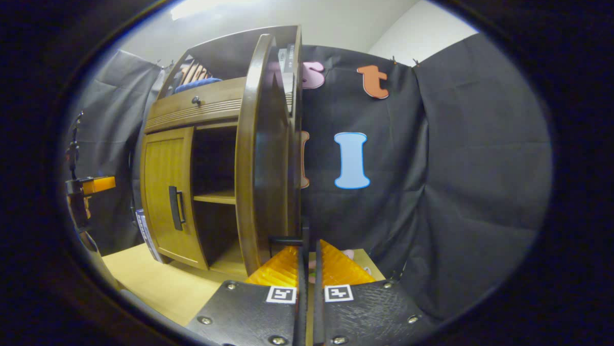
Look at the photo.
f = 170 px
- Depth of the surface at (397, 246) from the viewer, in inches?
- roughly 31 in
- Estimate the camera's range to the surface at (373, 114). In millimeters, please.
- roughly 780 mm
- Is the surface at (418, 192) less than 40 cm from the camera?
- no
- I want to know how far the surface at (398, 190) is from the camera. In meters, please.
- roughly 0.79 m
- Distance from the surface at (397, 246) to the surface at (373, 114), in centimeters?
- roughly 88 cm
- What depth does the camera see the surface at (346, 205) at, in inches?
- roughly 30 in
